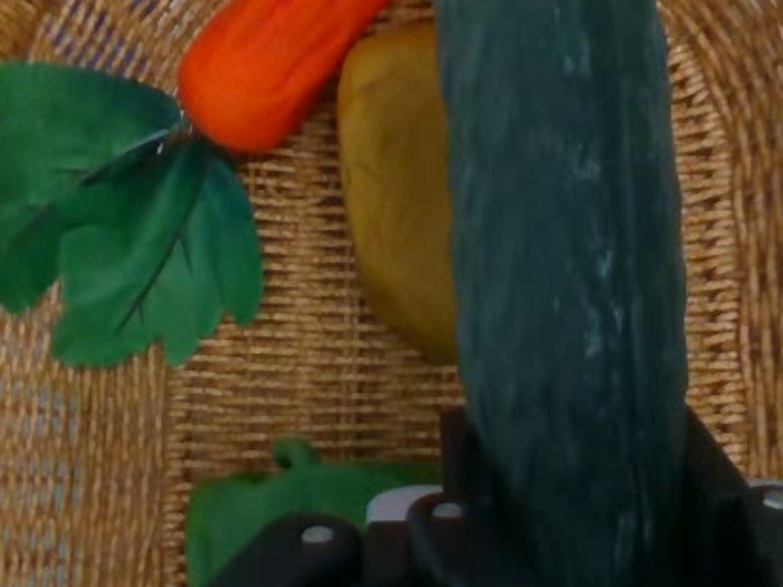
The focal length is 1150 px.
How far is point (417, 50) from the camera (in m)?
0.309
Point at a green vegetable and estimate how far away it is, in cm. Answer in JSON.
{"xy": [236, 515], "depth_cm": 28.4}
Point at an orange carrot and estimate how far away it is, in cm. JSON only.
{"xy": [305, 8], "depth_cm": 32.4}
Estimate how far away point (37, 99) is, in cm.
34.3
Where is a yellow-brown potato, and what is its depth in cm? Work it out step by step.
Location: (394, 200)
Edges: (385, 31), (406, 338)
Size in the image = sqrt((406 - 385)**2 + (338 - 31)**2) = 308 px
True size ~ 8.5 cm
Depth = focal length * true size / size in the image = 1150 * 8.5 / 308 = 31.7 cm
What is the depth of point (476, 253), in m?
0.160
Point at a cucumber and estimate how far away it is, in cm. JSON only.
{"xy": [563, 249], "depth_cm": 15.2}
